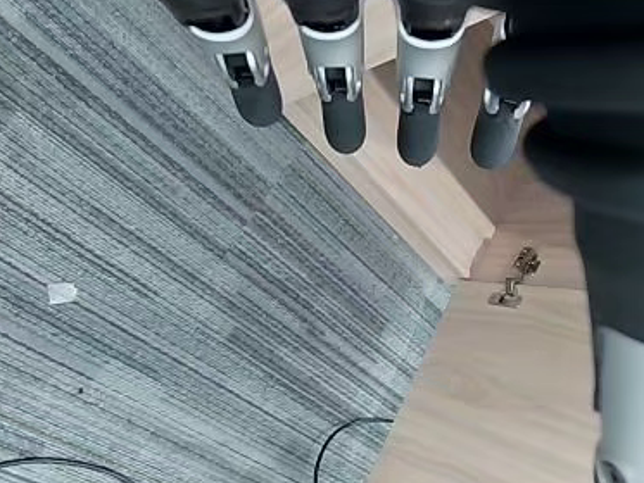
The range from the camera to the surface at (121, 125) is 25 inches.
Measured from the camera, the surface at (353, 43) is 6 inches away.
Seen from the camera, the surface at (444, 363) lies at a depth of 31 inches.
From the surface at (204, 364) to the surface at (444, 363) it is 14 inches.
